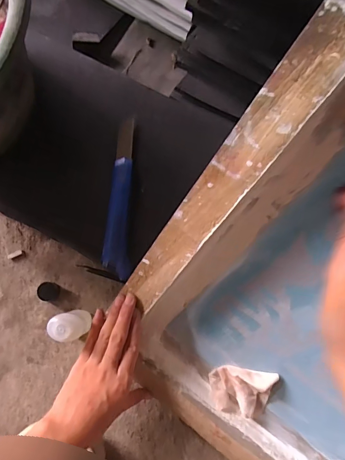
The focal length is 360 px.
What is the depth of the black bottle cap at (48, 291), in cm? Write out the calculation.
Edges: (36, 291), (60, 291)
True size ≈ 3.1 cm
Size in pixels = 60 − 36 = 24 px
Distance = focal length × true size ÷ size in pixels = 360 × 3.1 ÷ 24 = 46.5 cm
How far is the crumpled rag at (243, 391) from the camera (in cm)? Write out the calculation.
Edges: (208, 378), (279, 378)
True size ≈ 7.7 cm
Size in pixels = 279 − 208 = 71 px
Distance = focal length × true size ÷ size in pixels = 360 × 7.7 ÷ 71 = 39.0 cm
